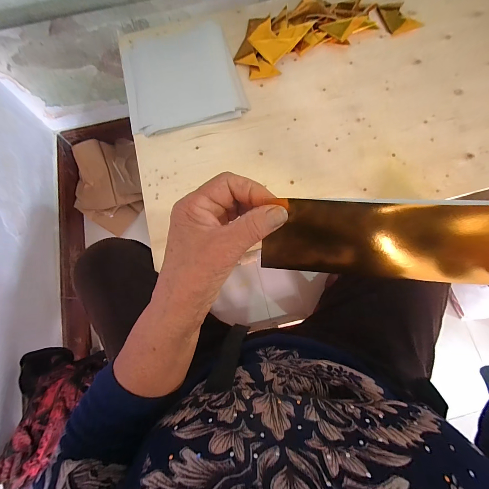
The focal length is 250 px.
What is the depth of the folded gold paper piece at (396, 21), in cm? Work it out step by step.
Opposite edges: (375, 4), (422, 25)
Physical size ≈ 12.2 cm
Size in pixels = √((422 - 375)² + (25 - 4)²) = 51 px
Distance from the camera = focal length · physical size / size in pixels = 250 · 12.2 / 51 = 59.8 cm
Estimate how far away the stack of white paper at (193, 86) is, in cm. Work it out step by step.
Opposite edges: (126, 96), (237, 71)
Physical size ≈ 26.1 cm
Size in pixels = √((237 - 126)² + (96 - 71)²) = 114 px
Distance from the camera = focal length · physical size / size in pixels = 250 · 26.1 / 114 = 57.2 cm
